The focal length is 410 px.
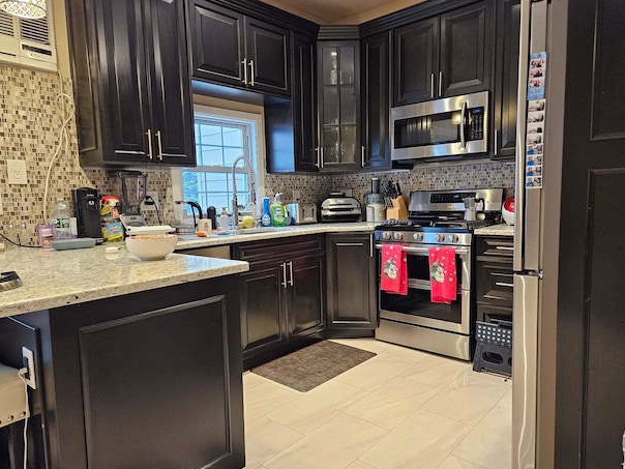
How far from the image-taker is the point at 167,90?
261cm

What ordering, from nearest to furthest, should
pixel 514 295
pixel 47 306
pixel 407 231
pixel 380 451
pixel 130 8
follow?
pixel 47 306
pixel 514 295
pixel 380 451
pixel 130 8
pixel 407 231

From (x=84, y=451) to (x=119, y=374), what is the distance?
8.7 inches

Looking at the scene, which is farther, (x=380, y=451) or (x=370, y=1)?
(x=370, y=1)

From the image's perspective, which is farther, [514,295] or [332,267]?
[332,267]

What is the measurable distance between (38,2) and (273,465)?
2.30 meters

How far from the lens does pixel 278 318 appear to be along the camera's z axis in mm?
2945

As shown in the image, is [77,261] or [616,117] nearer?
[616,117]

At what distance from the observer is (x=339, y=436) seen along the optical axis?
200cm

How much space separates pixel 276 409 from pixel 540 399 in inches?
52.5

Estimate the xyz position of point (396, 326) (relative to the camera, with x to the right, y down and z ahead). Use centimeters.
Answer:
(65, 71, 321)

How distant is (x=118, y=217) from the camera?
2546 mm

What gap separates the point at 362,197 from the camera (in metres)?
4.04

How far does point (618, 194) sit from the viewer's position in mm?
1256

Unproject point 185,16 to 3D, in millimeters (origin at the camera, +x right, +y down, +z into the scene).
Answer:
(-824, -1418, 2681)

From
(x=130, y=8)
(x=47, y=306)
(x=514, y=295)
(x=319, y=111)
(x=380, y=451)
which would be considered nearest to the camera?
(x=47, y=306)

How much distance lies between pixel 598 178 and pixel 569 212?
130 mm

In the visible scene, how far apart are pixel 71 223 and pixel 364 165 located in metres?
2.32

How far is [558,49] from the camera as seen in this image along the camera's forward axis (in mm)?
1335

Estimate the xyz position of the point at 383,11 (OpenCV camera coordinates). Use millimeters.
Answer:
(646, -2031, 3800)

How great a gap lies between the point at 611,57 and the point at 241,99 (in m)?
2.69

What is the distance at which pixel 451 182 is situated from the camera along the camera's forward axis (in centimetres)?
350

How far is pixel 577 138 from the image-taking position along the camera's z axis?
1.32 metres
